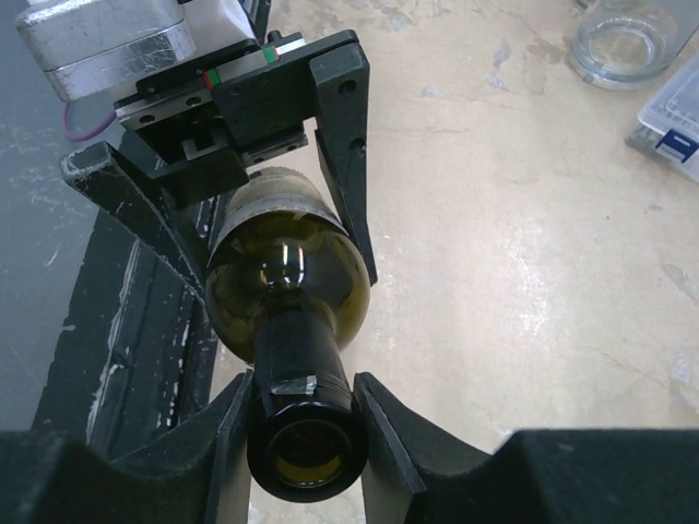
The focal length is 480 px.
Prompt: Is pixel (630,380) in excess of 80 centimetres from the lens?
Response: Nope.

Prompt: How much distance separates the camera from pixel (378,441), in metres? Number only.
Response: 0.106

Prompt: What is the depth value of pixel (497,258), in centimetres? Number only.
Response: 41.3

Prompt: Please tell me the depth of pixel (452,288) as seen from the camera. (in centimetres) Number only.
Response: 40.2

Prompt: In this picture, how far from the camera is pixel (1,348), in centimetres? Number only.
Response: 38.2

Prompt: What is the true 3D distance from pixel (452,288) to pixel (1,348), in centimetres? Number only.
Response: 38.8

